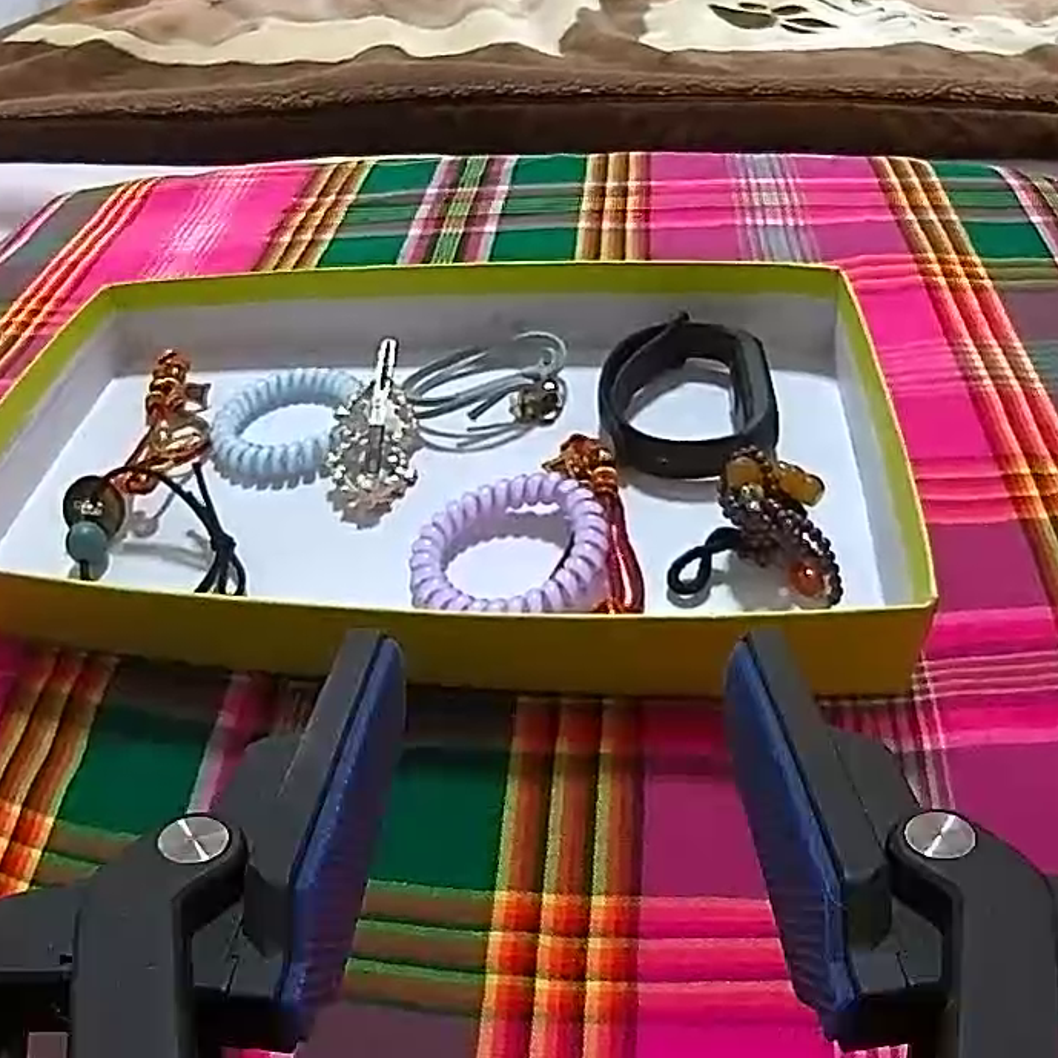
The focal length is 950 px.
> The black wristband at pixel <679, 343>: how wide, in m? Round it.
0.05 m
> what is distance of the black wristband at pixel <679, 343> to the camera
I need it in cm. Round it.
31 cm
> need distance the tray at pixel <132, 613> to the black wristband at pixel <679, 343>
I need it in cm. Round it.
19 cm
